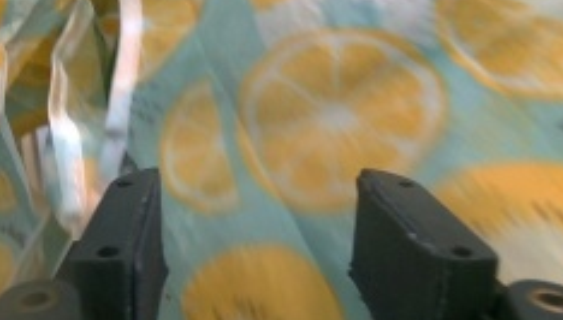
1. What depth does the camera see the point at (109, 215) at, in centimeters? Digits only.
7.8
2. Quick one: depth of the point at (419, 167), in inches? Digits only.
5.3
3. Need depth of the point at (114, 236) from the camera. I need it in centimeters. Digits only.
7.1
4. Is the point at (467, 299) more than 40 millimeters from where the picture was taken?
Yes
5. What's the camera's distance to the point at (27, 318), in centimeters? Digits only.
5.6
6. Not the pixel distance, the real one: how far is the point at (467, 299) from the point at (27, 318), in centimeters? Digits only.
5.9
